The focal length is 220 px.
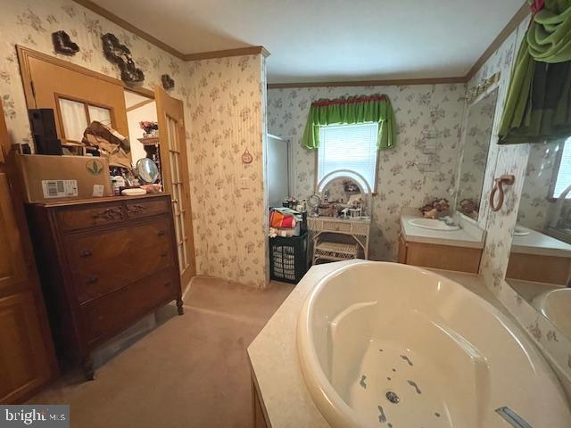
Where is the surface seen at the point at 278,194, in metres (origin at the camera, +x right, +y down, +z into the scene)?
(-0.08, -0.24, 2.83)

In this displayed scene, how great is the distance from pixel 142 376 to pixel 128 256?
29.9 inches

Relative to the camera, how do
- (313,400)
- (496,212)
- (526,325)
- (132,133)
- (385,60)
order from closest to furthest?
1. (313,400)
2. (526,325)
3. (496,212)
4. (385,60)
5. (132,133)

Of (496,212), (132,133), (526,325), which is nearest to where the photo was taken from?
(526,325)

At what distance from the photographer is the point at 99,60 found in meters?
1.57

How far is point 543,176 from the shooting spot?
3.61 feet

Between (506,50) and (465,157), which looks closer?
(506,50)

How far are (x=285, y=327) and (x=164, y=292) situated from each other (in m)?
1.22

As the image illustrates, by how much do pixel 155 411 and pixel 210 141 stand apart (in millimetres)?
2125

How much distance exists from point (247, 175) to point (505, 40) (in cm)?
226

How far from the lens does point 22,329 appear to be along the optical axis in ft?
3.88

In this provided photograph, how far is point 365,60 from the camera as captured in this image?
7.10 ft

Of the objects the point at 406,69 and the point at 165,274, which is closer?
the point at 165,274

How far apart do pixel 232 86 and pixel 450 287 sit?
241cm

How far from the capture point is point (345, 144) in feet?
9.47

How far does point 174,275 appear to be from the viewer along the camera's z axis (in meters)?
1.88

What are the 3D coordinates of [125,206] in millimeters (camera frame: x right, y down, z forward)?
(-1039, -49, 1452)

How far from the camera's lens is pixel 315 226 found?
2.71 m

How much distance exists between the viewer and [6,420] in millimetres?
1040

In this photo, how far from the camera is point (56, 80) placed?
136 cm

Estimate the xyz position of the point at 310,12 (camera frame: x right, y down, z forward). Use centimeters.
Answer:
(17, -136, 150)

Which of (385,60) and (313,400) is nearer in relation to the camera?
(313,400)

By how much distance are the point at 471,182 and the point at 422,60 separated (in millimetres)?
1254
